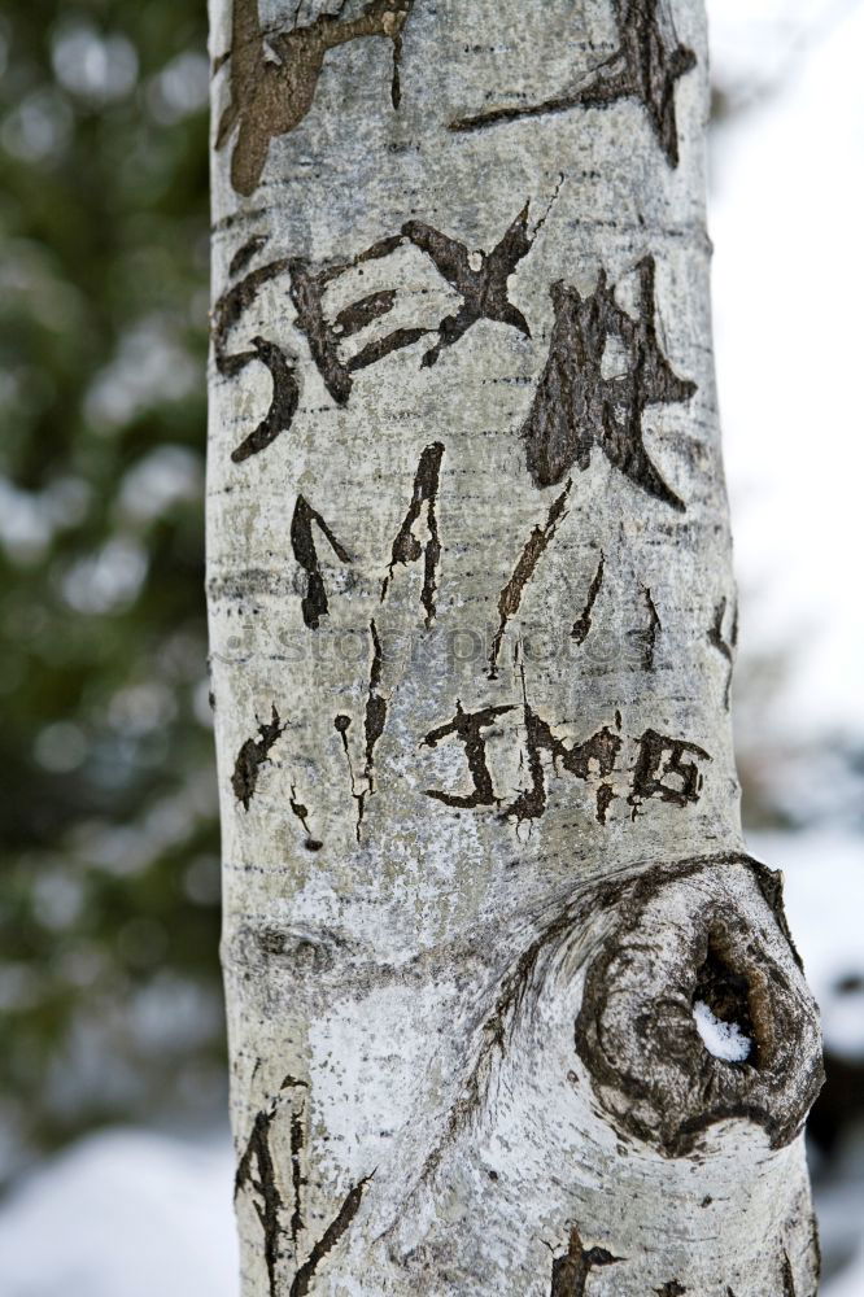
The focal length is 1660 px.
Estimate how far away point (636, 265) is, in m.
0.804
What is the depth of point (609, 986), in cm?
73.6
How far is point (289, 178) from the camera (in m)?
0.811
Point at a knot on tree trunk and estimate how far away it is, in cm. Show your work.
Pixel: (699, 1012)
Endpoints: (692, 1147), (694, 877)
Size in pixels = √((694 - 692)² + (1147 - 877)²) = 270 px
Actual size ≈ 12.0 cm
Depth = focal length × actual size / size in pixels = 1660 × 12.0 / 270 = 73.8 cm
